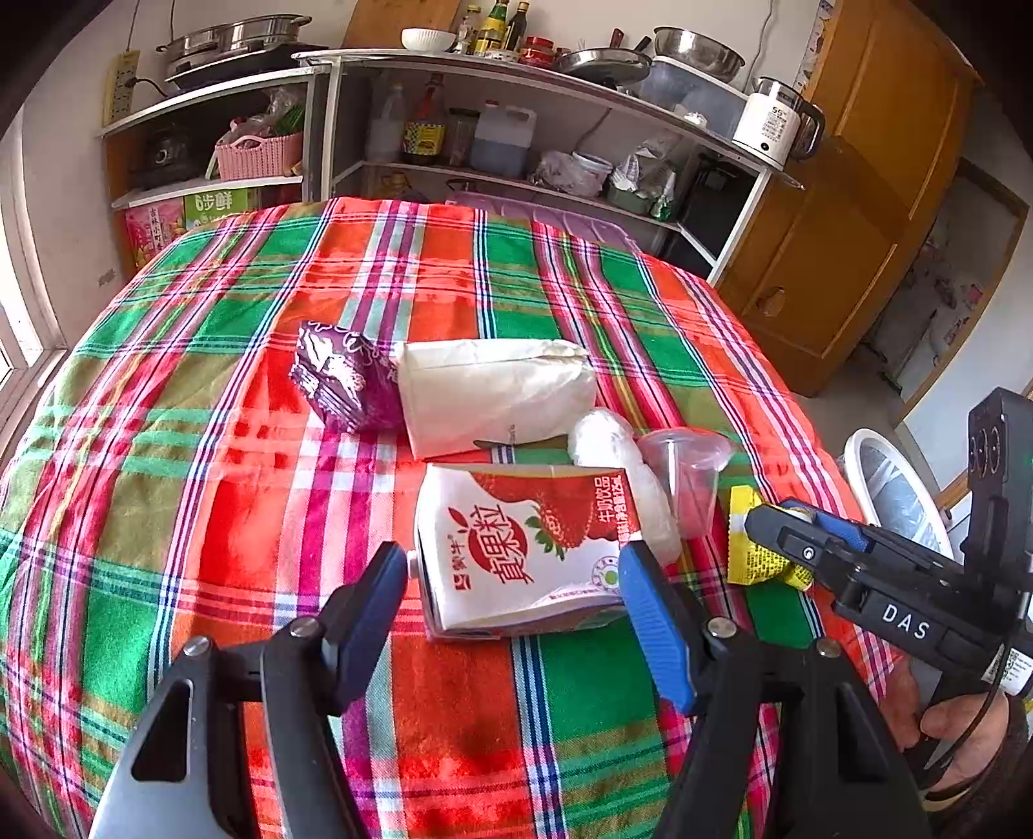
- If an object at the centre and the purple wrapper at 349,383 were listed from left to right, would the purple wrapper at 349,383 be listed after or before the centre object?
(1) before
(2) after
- (1) before
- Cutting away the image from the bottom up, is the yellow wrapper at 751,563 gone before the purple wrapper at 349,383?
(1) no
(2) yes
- (2) yes
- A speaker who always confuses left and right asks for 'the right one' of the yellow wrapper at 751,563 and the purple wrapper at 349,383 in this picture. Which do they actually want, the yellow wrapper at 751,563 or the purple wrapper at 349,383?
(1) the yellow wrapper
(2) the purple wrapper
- (2) the purple wrapper
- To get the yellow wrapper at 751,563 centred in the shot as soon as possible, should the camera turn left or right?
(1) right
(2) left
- (1) right
